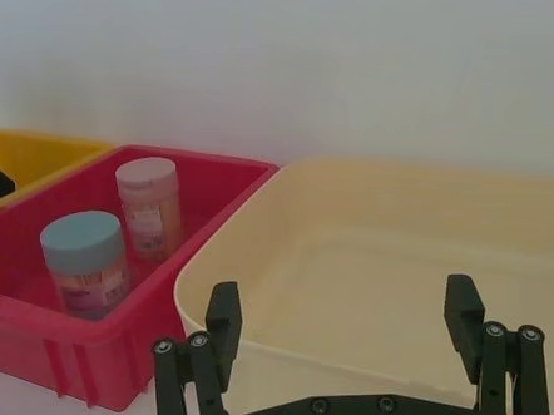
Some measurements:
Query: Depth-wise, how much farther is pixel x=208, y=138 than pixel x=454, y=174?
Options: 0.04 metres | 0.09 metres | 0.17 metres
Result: 0.09 metres
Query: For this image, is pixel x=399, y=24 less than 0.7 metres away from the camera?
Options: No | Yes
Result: Yes
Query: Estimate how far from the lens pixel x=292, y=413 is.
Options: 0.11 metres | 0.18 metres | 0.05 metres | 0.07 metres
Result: 0.11 metres
